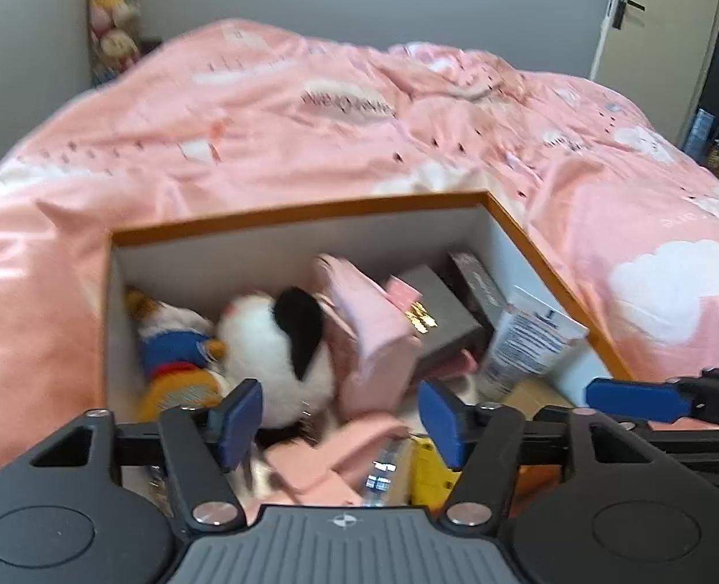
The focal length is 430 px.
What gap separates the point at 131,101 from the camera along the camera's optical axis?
0.671 m

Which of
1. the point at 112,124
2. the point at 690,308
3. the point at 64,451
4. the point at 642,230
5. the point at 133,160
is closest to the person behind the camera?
the point at 64,451

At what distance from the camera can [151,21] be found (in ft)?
5.573

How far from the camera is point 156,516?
55mm

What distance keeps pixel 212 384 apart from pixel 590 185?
547 millimetres

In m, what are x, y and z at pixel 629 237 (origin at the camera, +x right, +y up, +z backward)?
(0.305, 0.060, -0.415)

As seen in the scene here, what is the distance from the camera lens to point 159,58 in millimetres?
835

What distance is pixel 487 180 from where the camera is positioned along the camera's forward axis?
1.706 feet

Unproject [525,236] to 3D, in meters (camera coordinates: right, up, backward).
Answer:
(0.127, 0.042, -0.312)

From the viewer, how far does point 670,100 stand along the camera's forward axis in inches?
71.83

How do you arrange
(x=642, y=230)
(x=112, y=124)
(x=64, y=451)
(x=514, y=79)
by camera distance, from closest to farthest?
(x=64, y=451), (x=642, y=230), (x=112, y=124), (x=514, y=79)

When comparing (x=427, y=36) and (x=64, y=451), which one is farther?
(x=427, y=36)

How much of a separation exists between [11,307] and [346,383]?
0.736ft

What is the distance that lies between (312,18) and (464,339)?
2.007 metres

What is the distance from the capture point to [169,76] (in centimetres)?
76.8

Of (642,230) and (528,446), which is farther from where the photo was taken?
(642,230)

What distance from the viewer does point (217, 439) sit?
0.296 ft

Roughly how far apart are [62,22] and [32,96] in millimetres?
407

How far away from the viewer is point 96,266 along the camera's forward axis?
318 millimetres

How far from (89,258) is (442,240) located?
1.007 feet

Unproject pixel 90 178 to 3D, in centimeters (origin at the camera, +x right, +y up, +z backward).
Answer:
(-27.0, 11.4, -36.2)

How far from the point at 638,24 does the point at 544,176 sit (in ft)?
6.483
